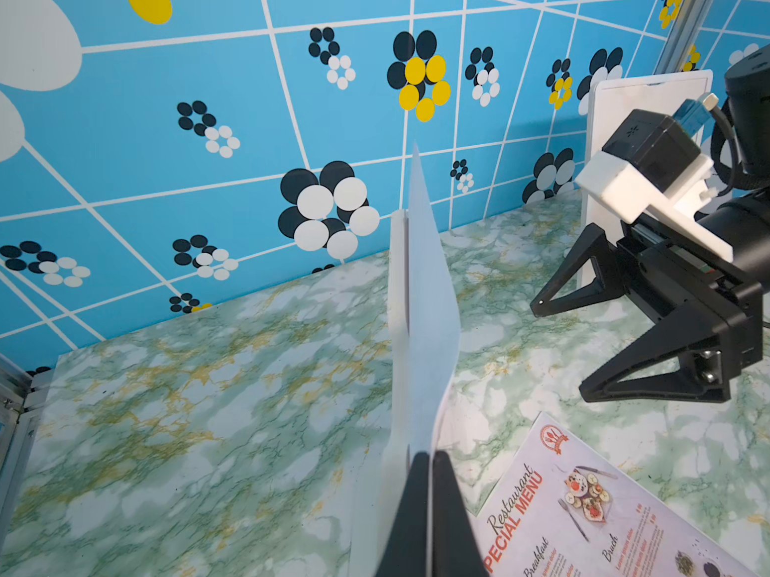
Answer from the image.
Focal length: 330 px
Q1. What is the two-direction offset between the gripper axis and the menu? Answer in a sentence.
A1. That's 15.8 cm right and 28.9 cm down.

Q2. Is the gripper going to be short of the menu even after moving 9 cm in the direction it points? Answer yes or no.
A2. Yes.

